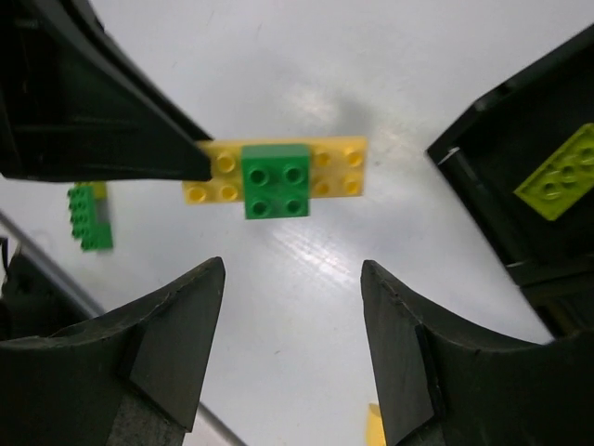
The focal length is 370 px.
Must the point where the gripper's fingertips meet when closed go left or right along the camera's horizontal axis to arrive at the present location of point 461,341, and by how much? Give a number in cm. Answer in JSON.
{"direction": "right", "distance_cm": 3.4}

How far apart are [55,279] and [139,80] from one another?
44.0 centimetres

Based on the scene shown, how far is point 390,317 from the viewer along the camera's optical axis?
96 millimetres

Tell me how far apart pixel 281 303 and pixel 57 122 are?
0.837 feet

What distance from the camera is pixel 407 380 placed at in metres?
0.081

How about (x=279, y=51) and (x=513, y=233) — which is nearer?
(x=513, y=233)

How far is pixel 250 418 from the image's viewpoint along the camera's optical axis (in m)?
0.380

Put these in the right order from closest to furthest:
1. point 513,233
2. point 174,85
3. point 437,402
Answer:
point 437,402 < point 513,233 < point 174,85

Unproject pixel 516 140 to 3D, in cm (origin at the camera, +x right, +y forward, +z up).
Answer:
(16.4, 27.9, 6.2)

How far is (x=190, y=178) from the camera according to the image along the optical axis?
0.173m

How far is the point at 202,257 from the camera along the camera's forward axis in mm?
399

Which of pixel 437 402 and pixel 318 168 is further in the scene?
pixel 318 168

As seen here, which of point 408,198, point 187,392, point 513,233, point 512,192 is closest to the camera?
point 187,392

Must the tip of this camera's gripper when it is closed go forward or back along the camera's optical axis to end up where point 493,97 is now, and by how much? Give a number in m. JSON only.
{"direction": "forward", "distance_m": 0.069}

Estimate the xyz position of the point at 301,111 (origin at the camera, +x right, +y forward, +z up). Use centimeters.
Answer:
(-0.3, 35.0, 10.5)

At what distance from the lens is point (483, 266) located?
0.959ft

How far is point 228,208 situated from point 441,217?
0.689 ft

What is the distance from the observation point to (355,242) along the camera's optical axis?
33.2 cm

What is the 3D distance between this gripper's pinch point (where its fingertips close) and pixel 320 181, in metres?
0.055

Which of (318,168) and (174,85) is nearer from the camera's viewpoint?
(318,168)

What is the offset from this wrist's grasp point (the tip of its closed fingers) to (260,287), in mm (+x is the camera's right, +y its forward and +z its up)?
(-40, 222, -49)

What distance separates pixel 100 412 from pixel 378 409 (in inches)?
12.08

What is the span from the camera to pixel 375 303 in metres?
0.117

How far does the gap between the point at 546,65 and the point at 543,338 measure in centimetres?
19.8

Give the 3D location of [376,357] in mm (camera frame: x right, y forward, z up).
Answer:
(23, 118, -44)

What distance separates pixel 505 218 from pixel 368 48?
18.8 centimetres

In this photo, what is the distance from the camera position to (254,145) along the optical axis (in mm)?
178
